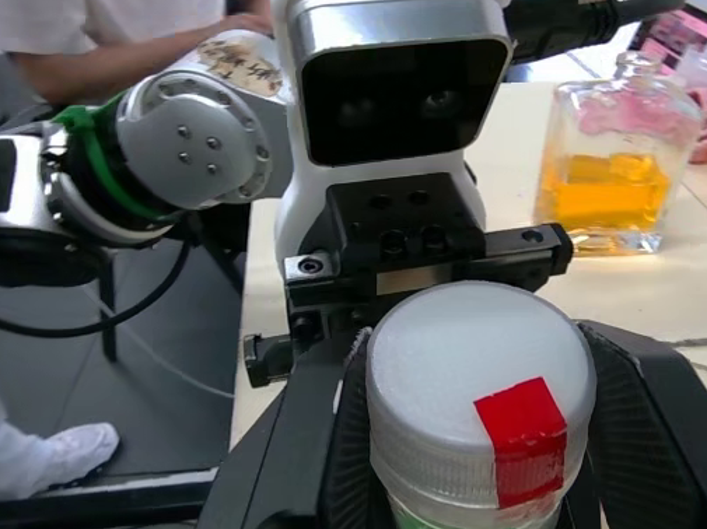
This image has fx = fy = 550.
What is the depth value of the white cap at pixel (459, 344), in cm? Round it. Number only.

9

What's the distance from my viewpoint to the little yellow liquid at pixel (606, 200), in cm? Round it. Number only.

40

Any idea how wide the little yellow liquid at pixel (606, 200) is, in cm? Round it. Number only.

9

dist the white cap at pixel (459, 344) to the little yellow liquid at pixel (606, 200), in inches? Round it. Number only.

13

